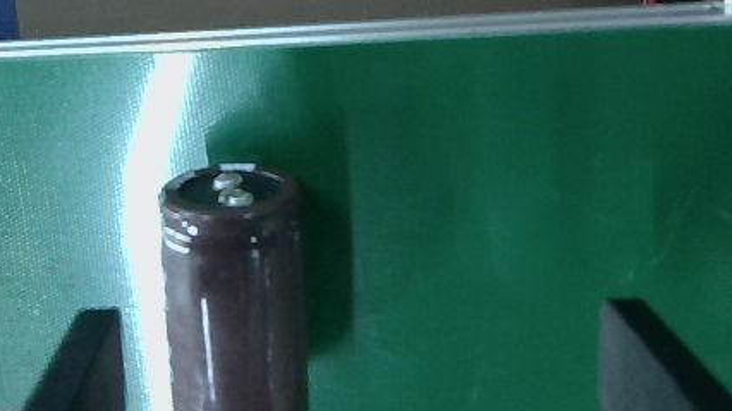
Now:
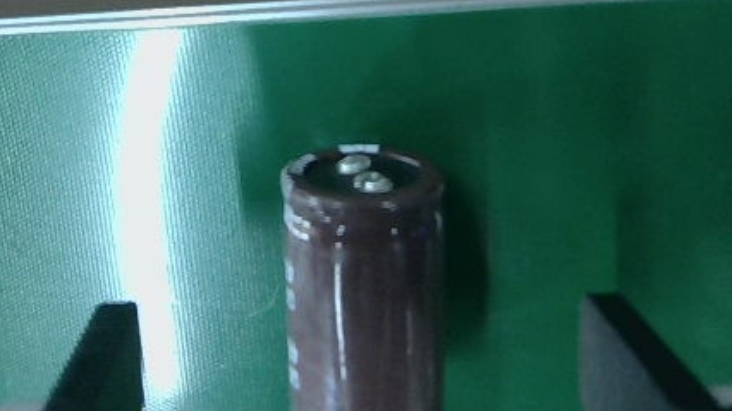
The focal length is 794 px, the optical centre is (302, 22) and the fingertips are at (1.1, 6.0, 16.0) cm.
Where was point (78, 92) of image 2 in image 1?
[75, 111]
